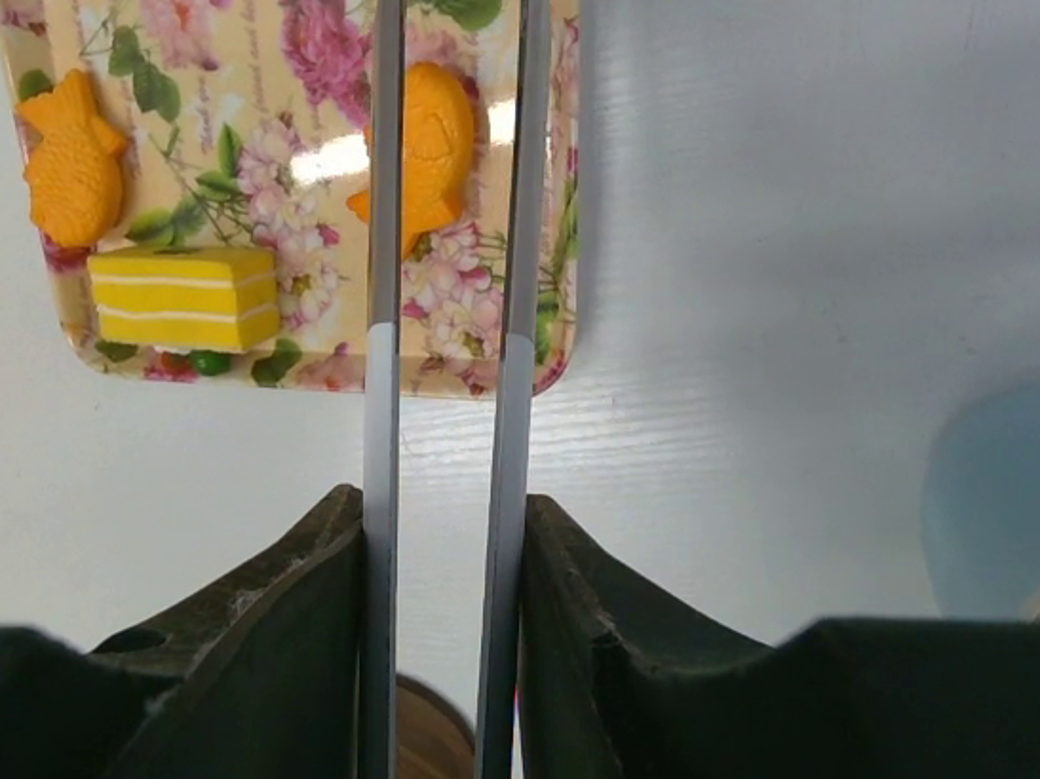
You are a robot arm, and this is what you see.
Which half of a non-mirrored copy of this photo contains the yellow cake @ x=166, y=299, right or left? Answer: left
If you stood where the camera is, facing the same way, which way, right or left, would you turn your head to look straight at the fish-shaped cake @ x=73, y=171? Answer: left
